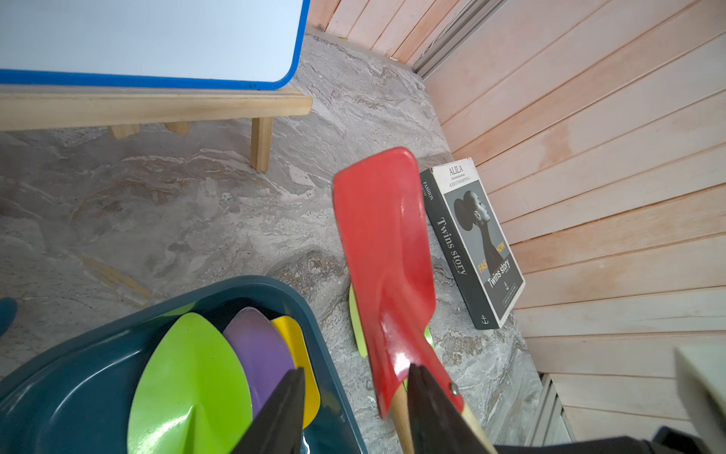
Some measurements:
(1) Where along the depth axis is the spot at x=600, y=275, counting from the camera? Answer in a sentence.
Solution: Seen from the camera, the spot at x=600, y=275 lies at a depth of 485 millimetres.
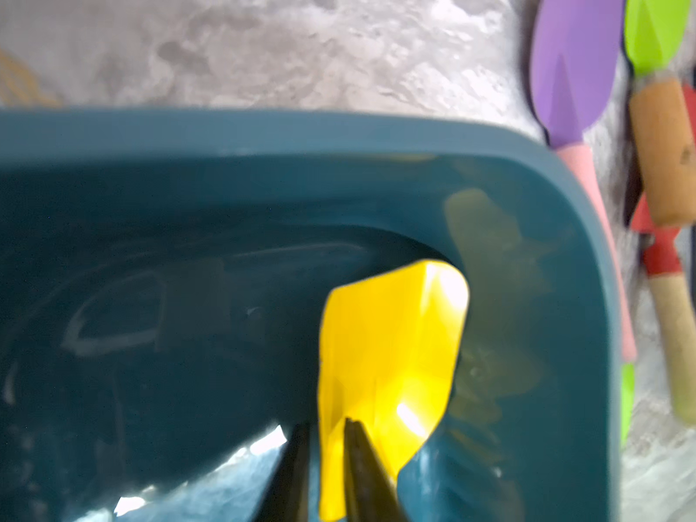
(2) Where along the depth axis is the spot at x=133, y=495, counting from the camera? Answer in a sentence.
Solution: Seen from the camera, the spot at x=133, y=495 lies at a depth of 84 millimetres.
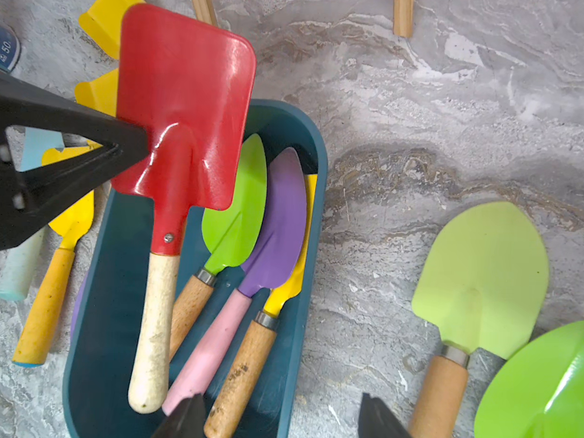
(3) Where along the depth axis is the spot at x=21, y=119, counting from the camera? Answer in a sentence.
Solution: Seen from the camera, the spot at x=21, y=119 lies at a depth of 123 millimetres.
